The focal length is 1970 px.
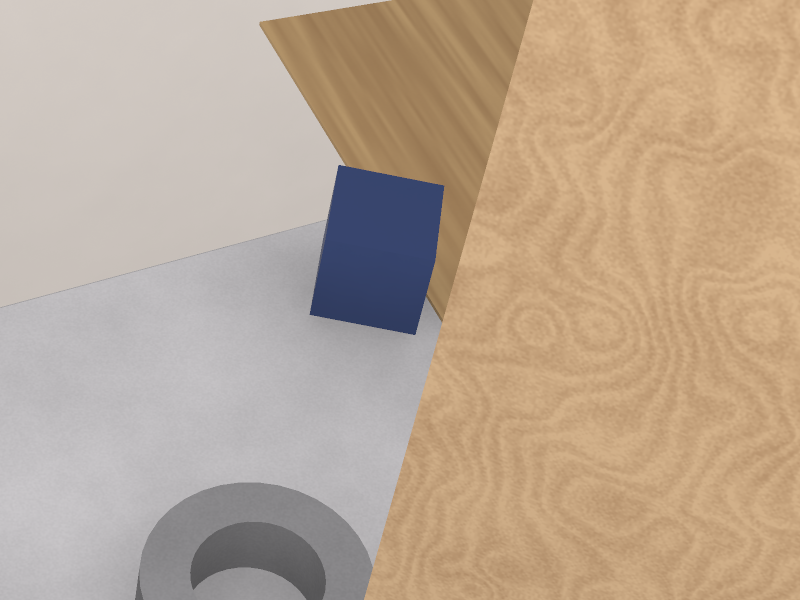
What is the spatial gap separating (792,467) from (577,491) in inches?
1.41

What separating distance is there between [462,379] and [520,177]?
4.2 centimetres

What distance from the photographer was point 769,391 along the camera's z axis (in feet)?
0.92

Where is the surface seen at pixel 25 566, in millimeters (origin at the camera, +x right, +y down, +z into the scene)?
(-90, 64, 475)

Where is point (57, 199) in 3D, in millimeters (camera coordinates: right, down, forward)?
(-174, -51, 999)

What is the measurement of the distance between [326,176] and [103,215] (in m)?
0.14

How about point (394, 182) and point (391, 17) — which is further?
point (391, 17)

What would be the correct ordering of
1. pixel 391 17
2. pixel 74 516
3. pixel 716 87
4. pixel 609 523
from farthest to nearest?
pixel 391 17 > pixel 74 516 > pixel 609 523 > pixel 716 87

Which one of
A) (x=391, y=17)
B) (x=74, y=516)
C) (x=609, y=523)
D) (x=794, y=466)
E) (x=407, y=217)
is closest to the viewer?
(x=794, y=466)

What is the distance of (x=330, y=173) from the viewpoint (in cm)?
109.6

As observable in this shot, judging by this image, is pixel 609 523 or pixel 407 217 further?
pixel 407 217

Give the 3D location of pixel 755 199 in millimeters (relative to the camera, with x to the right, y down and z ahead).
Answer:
(46, -13, 257)

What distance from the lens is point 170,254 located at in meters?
1.08

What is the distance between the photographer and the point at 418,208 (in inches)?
21.22

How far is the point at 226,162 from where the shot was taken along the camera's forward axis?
104.5cm

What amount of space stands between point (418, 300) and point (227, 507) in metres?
0.09

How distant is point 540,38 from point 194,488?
27.0 cm

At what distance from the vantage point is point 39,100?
943 mm

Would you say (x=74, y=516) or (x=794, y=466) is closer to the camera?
(x=794, y=466)

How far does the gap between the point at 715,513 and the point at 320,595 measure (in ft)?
0.62

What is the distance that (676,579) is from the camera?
0.31m

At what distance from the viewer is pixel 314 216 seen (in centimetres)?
111.7

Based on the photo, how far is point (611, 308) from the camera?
10.98 inches
